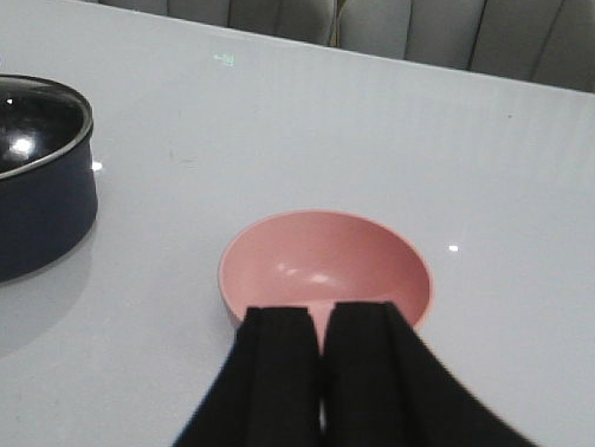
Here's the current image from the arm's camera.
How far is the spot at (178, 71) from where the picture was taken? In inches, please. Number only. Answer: 30.1
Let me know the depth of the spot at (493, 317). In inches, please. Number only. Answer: 17.0
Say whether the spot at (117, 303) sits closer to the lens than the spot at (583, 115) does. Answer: Yep
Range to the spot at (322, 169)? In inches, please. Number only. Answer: 23.1
